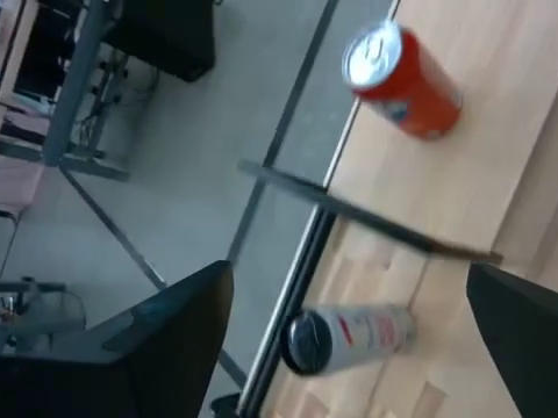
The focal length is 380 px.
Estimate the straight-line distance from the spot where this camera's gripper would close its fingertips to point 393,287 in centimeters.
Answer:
33.3

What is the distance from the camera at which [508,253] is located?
13.32 inches

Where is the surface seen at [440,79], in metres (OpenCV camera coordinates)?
(0.135, -0.109, 0.304)

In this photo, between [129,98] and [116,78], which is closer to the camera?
[116,78]

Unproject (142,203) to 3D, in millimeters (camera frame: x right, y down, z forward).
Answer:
(-911, -34, 2641)

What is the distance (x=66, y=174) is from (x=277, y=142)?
2.793m

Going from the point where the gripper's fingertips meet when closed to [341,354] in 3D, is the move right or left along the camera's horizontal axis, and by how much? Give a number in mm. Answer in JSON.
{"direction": "right", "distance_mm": 27}

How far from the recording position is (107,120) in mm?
3270

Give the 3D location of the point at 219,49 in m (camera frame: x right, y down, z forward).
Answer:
(-0.356, -0.970, 2.333)

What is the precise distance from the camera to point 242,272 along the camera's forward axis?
1.846m

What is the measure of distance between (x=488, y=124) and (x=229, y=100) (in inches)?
77.38

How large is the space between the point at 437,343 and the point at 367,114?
0.855 ft

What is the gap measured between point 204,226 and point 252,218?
39.1cm

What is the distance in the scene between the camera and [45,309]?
10.450 feet

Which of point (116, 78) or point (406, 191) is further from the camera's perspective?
point (116, 78)

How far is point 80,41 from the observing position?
2113 mm

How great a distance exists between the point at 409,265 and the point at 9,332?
295.1 cm

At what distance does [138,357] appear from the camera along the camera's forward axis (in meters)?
0.063

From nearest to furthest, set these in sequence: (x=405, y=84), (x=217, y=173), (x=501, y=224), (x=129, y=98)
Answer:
(x=405, y=84)
(x=501, y=224)
(x=217, y=173)
(x=129, y=98)

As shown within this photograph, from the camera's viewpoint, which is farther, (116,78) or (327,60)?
(116,78)

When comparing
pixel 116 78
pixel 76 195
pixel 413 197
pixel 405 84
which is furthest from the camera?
pixel 76 195

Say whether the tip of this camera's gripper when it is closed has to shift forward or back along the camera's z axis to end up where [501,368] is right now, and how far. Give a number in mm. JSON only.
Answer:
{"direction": "back", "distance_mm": 23}

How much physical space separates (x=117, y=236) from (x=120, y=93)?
1.075 meters

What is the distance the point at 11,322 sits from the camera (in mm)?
2774

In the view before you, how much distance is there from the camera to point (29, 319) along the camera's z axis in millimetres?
2975

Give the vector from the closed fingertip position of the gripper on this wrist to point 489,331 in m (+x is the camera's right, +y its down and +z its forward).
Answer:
(0.032, 0.011, -0.018)

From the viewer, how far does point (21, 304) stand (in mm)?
3097
